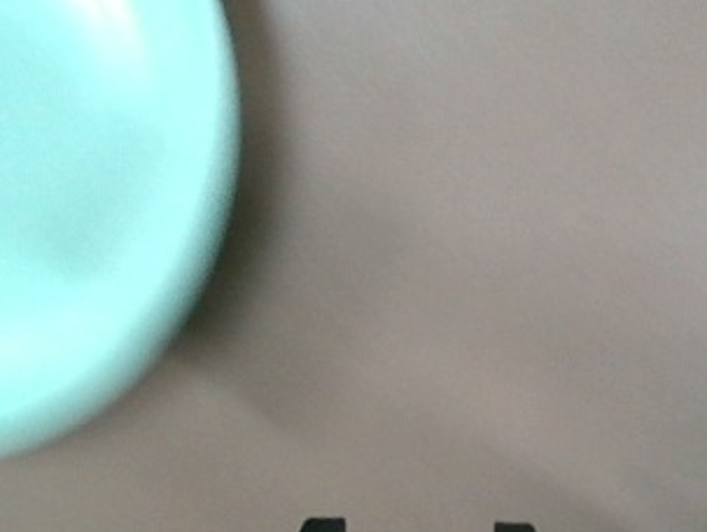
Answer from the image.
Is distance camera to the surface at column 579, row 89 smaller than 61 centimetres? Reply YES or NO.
YES
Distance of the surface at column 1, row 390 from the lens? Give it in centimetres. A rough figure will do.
about 27 centimetres
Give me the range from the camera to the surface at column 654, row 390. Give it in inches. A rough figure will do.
about 10 inches
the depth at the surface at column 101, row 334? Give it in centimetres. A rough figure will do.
about 26 centimetres
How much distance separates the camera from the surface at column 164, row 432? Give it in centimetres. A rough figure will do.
about 28 centimetres
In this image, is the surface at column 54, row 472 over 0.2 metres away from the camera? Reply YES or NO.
YES
